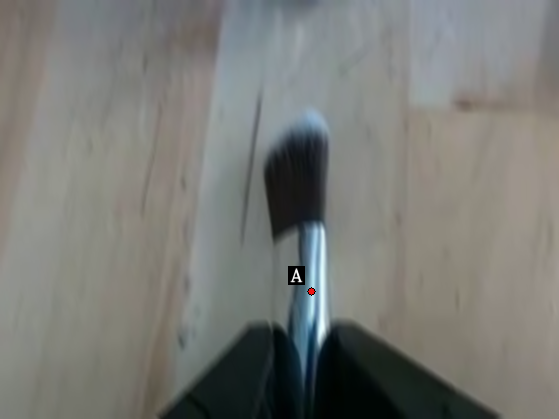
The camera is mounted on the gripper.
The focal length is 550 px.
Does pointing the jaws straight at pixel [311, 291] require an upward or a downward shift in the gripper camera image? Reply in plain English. To be aimed dead at pixel [311, 291], I should move in my camera view up.
